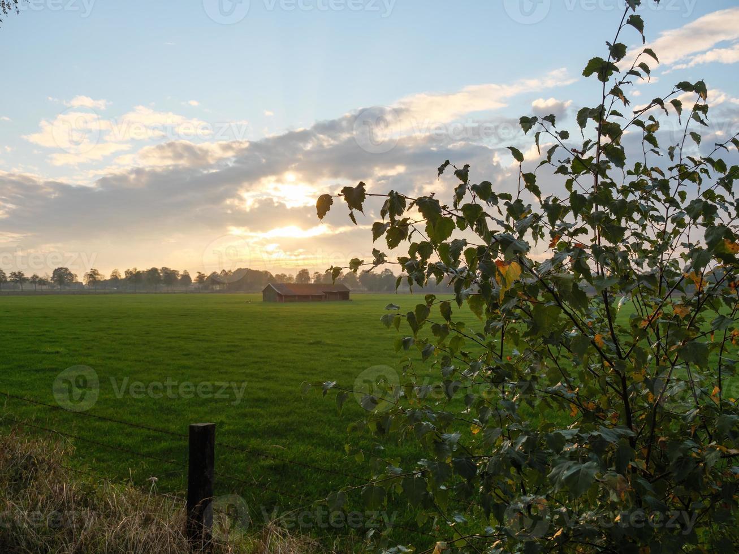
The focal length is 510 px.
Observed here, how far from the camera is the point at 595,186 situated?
9.93 feet

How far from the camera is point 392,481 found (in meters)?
2.76

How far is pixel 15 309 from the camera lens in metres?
51.7

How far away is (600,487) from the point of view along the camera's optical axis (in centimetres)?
252

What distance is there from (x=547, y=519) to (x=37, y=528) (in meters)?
5.03

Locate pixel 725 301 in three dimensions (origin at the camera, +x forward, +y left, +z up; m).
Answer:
(3.18, -2.24, -0.15)

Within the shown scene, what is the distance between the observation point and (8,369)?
17625 mm

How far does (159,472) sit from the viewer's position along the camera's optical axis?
27.4 feet

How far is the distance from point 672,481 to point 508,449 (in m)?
1.23

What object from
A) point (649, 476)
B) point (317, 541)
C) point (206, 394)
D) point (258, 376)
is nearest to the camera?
point (649, 476)

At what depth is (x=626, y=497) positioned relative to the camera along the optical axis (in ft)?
7.57

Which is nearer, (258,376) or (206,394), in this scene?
(206,394)

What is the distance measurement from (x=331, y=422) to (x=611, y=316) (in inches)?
355

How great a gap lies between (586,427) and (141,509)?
14.8 feet

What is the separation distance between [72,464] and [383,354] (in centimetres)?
1634

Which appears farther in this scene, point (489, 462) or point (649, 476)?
point (649, 476)

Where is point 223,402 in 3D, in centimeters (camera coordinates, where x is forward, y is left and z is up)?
(1348, 389, -334)

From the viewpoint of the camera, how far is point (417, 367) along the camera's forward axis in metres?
20.1

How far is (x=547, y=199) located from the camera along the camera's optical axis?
2.98 metres

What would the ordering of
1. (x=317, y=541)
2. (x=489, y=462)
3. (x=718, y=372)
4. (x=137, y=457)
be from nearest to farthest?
1. (x=489, y=462)
2. (x=718, y=372)
3. (x=317, y=541)
4. (x=137, y=457)

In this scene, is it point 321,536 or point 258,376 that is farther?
point 258,376

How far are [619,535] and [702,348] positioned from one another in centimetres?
91

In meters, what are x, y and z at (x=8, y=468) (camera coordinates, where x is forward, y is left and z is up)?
(6.22, 4.44, -2.36)
